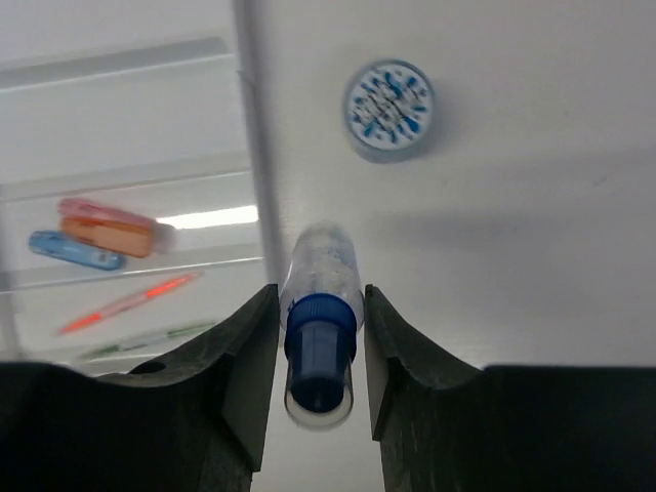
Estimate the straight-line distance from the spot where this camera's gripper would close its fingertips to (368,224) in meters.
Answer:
0.211

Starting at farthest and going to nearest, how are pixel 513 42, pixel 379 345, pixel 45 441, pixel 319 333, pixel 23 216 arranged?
pixel 23 216 > pixel 513 42 > pixel 319 333 > pixel 379 345 > pixel 45 441

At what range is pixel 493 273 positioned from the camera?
0.352 metres

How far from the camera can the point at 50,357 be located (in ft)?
1.242

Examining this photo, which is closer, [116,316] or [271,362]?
[271,362]

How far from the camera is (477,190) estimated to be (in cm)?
34.6

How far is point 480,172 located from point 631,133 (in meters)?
0.130

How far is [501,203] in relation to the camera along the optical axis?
0.346 m

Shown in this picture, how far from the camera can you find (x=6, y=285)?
0.372 metres

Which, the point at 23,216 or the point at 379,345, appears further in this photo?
the point at 23,216

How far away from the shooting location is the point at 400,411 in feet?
0.201

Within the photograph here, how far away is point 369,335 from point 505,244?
268 mm

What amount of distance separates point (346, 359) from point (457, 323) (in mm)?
271

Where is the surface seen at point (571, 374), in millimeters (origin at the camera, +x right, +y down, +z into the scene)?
(20, 11, 33)

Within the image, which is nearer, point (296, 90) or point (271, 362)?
point (271, 362)

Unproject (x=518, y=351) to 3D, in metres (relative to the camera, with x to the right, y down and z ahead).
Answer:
(0.162, 0.096, 0.357)

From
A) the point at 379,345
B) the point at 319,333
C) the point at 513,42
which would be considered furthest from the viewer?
the point at 513,42

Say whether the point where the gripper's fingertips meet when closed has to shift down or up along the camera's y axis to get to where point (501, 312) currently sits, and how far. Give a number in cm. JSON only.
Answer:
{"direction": "down", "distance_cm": 4.2}

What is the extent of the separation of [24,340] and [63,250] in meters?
0.104

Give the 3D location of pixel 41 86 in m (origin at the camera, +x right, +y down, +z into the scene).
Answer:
(-0.264, -0.140, 0.355)

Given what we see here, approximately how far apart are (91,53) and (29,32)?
59mm

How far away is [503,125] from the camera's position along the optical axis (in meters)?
0.340

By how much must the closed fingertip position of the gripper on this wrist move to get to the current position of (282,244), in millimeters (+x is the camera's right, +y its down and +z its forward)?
(-43, -18, 210)

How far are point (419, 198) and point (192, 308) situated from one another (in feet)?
0.745

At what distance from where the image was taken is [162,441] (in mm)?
57

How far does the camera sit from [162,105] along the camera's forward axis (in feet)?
1.151

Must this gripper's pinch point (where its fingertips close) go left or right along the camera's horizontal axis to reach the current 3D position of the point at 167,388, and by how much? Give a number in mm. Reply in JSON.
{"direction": "left", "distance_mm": 17}
